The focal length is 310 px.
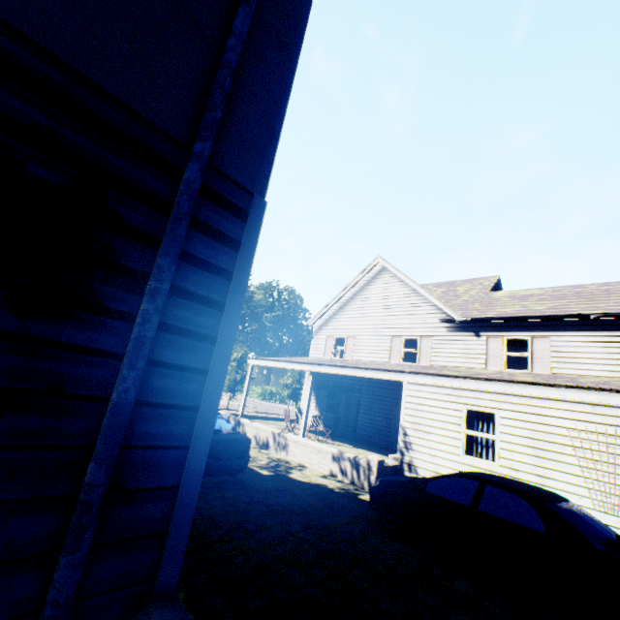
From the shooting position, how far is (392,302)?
18.8 m

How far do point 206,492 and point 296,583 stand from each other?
11.6 ft

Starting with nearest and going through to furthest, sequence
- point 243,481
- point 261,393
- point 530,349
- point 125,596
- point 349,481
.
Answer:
point 125,596 < point 243,481 < point 349,481 < point 530,349 < point 261,393

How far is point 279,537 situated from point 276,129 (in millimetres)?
6418

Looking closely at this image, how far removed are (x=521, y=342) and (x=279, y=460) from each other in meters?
14.5

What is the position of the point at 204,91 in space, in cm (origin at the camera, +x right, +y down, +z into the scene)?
(-73, -152, 216)

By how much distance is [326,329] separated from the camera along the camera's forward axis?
2184 cm

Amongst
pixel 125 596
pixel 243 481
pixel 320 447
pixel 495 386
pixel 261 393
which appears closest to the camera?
pixel 125 596

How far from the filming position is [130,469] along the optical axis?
171 cm

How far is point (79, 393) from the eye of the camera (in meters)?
1.56

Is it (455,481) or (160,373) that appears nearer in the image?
(160,373)

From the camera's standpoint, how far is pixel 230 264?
7.33ft

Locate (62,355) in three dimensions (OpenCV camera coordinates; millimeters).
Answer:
(-1216, 221, 1523)

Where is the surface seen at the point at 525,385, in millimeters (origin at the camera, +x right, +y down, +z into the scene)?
(6247, 2176, 8984)

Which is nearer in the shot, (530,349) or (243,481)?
(243,481)

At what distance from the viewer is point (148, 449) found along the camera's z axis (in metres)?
1.78

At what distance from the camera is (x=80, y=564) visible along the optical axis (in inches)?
56.2

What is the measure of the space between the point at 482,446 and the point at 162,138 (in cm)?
1122

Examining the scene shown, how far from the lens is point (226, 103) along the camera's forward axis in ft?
7.49

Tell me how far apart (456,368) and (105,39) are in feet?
50.1

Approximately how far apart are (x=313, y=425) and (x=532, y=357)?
397 inches

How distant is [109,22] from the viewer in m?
1.76

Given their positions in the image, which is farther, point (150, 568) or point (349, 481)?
point (349, 481)
